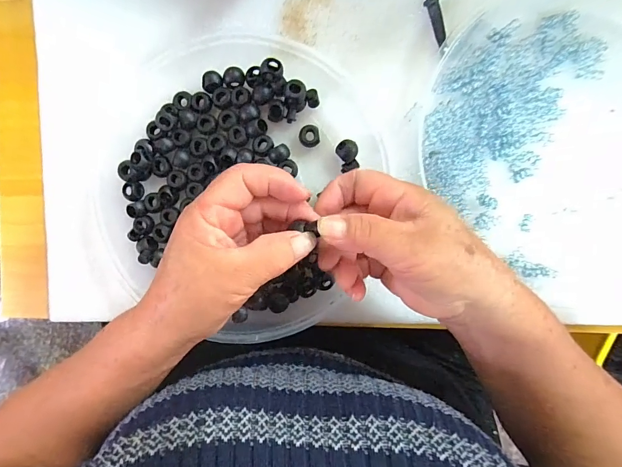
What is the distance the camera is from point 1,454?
19.9cm

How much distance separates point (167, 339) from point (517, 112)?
312mm

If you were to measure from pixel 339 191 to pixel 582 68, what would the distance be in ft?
0.793

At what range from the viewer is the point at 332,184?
0.231 metres

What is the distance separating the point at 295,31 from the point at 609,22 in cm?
25.2

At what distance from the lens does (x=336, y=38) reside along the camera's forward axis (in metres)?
0.310

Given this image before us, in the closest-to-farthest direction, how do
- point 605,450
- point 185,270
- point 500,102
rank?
point 185,270 → point 605,450 → point 500,102

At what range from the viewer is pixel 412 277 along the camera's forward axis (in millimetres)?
197

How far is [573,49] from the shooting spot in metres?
0.312

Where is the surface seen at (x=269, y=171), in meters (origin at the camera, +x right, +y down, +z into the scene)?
(-0.024, -0.035, 0.196)

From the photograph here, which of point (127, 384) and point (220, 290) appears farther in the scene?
point (127, 384)

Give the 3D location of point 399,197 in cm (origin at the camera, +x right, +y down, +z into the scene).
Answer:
(5.0, -2.1, 21.4)

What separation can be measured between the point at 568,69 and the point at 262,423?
35.1 centimetres

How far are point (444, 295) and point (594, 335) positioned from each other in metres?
0.412

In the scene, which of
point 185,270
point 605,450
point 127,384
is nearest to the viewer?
point 185,270

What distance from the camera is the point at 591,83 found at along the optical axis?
12.33 inches

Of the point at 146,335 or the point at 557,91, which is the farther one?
the point at 557,91

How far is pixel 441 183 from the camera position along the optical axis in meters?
0.304

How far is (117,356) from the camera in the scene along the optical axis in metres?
0.194

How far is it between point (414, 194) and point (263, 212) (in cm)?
8.8

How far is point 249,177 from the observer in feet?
0.638

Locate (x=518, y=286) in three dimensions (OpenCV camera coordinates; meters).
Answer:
(0.114, 0.029, 0.212)

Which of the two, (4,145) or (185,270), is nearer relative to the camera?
(185,270)
